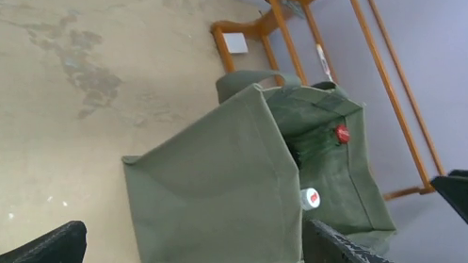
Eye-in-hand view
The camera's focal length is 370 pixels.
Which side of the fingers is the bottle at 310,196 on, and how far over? 0.149 m to the right
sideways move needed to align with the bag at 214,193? 0.010 m to the right
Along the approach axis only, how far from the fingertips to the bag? ~0.221 m
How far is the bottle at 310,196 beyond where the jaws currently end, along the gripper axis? ~0.242 m
